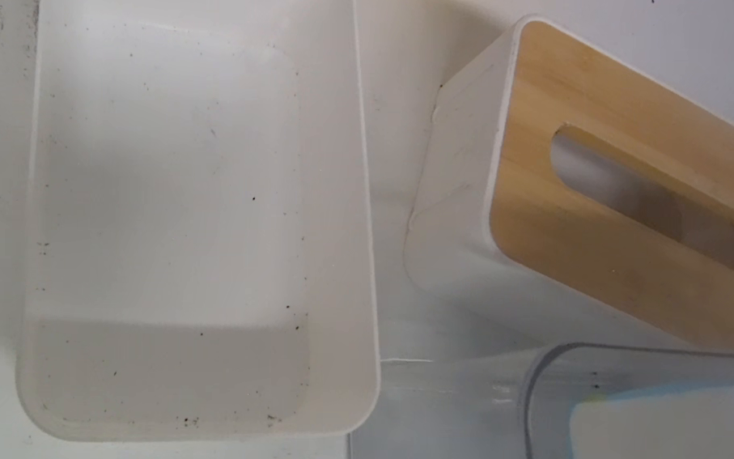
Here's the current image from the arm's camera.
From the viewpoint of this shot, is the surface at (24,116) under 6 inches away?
Nope
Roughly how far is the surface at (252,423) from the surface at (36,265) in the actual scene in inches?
4.4 inches
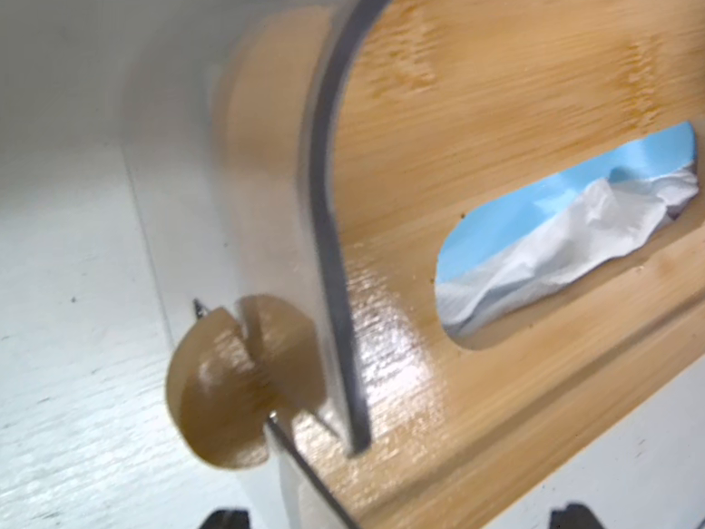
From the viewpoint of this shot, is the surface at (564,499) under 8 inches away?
Nope
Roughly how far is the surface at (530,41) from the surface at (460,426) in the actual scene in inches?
2.9 inches
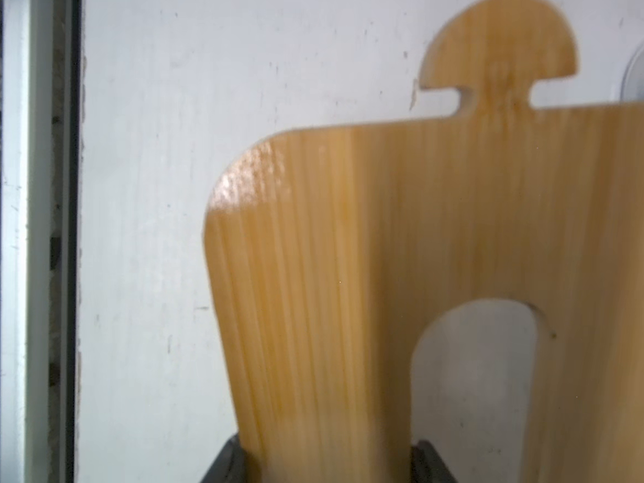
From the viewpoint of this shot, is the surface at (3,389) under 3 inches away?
Nope
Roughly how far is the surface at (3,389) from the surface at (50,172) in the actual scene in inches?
2.9 inches
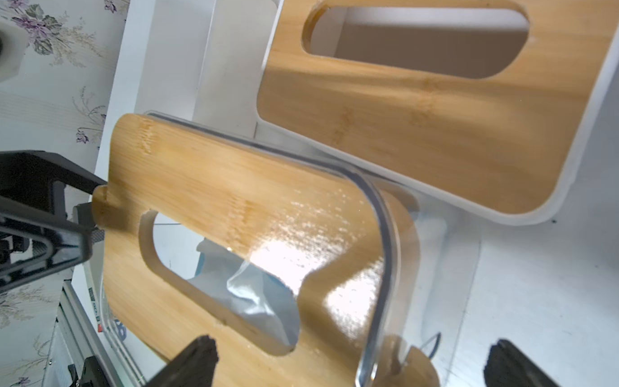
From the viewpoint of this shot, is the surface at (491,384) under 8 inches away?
Yep
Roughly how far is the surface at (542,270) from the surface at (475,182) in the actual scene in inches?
2.6 inches
